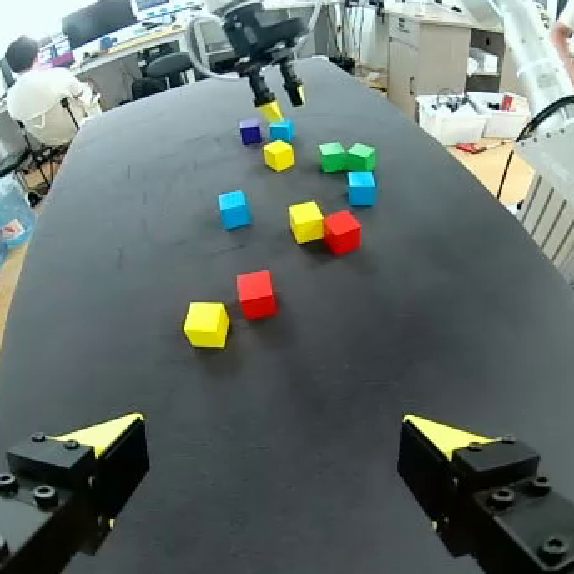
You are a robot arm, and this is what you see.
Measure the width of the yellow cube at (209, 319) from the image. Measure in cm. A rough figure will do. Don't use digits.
four centimetres

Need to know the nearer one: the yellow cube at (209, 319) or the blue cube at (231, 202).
the yellow cube

